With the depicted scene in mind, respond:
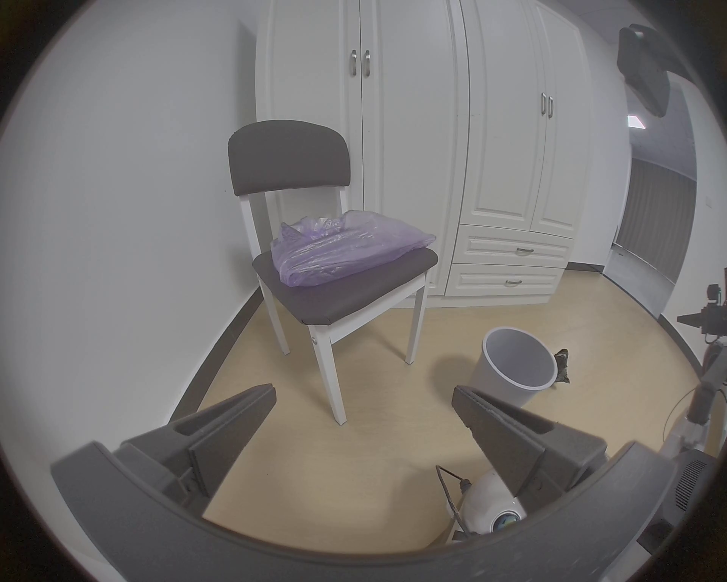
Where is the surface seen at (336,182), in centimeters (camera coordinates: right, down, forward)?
(-9.0, -36.7, 59.8)

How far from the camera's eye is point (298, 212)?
2.414 feet

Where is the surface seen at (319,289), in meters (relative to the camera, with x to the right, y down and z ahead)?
(-0.071, -0.004, 0.316)

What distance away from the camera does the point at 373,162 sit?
63.6 cm

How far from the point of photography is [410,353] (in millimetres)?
682

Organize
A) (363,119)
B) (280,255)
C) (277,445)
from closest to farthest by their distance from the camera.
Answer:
(280,255), (277,445), (363,119)

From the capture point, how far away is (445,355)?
0.73 meters

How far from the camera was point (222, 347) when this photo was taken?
0.70m

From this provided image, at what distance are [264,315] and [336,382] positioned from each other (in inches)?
29.03

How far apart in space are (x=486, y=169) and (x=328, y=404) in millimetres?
1046

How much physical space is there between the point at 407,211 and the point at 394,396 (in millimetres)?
679

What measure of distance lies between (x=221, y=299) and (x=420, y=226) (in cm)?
89.7

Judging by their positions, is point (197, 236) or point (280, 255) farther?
point (197, 236)

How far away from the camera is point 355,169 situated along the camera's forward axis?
65.1 centimetres

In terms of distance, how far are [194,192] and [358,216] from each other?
63.4 cm

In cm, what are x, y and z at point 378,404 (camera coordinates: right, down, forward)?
(5.0, 35.9, 57.4)

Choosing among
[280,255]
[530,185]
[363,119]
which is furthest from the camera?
[530,185]

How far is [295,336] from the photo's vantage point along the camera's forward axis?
2.770 feet

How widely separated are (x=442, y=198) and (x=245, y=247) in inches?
38.12

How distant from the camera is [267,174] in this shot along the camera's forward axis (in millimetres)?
441

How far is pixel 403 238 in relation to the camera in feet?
1.32

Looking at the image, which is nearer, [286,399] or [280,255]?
[280,255]

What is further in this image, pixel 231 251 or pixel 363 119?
pixel 231 251
